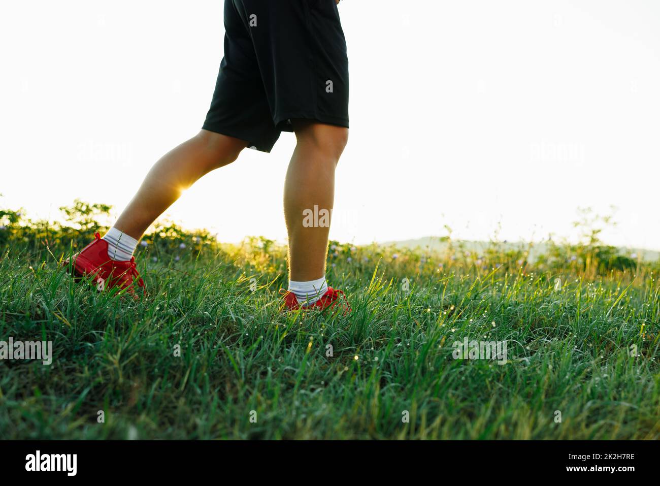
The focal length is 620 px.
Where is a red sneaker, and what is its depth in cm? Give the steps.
Location: (105, 267)
Opposite edges: (74, 255), (144, 285)
Span in pixels = sqrt((144 - 74)^2 + (285 - 255)^2) = 76 px
Real span: about 22.0 cm
Distance = focal length * real span / span in pixels = 620 * 22.0 / 76 = 179.5 cm
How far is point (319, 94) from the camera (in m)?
1.698
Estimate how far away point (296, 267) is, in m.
1.750
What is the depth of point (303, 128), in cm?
173.2
